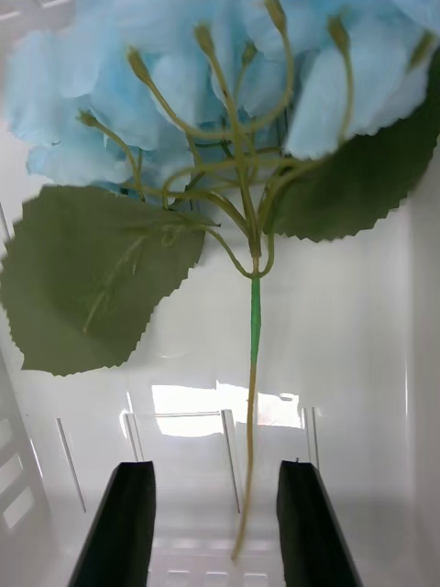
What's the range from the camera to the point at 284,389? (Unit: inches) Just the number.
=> 7.9
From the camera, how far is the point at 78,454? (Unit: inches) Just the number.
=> 9.2
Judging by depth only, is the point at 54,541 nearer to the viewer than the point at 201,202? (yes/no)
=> No
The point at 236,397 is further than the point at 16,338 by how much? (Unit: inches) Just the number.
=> 2.5
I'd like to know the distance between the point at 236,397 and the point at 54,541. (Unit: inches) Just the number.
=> 6.9
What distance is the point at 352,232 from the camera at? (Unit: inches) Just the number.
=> 6.8
